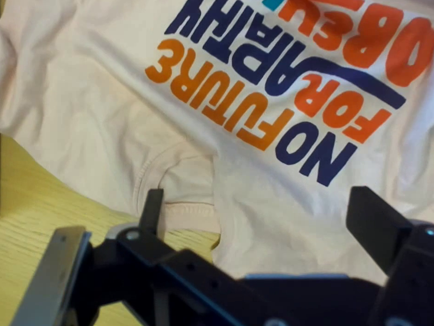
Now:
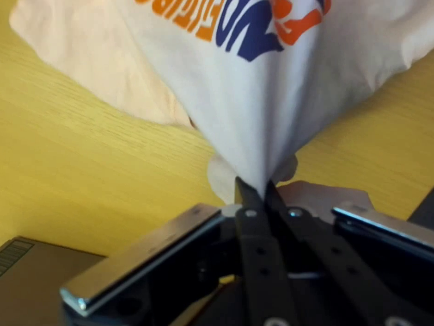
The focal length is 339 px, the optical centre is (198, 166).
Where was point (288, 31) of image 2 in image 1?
moved
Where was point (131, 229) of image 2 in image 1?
out of view
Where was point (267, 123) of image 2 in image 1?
out of view
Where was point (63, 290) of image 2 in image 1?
on the gripper
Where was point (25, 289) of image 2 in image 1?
out of view
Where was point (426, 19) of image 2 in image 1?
out of view
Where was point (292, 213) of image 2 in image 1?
on the gripper
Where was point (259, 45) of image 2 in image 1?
moved
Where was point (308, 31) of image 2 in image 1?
moved
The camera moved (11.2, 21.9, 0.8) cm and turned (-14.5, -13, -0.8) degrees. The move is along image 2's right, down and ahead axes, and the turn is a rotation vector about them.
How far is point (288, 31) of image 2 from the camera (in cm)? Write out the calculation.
Match in image 1: it moved, so can't triangulate
Depth by eye ~ 14.4 cm
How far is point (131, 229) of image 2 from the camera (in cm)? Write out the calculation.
Match in image 1: out of view, so can't triangulate
Depth by eye ~ 48.3 cm
